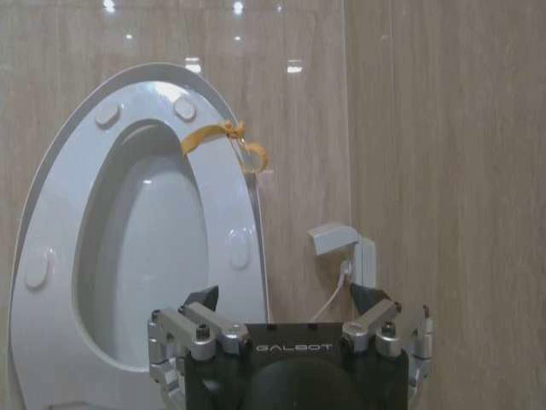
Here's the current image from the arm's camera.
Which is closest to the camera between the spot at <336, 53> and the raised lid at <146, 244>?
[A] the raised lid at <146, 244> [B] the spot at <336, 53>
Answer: [A]
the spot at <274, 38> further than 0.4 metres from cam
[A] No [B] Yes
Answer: [B]
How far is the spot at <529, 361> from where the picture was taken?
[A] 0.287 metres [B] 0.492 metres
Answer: [A]
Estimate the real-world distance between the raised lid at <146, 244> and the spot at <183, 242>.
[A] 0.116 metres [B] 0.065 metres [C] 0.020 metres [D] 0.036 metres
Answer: [B]
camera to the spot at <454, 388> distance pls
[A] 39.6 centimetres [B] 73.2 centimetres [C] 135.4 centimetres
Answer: [A]
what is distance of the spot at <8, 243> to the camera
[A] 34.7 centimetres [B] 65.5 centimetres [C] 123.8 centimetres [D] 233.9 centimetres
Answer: [B]
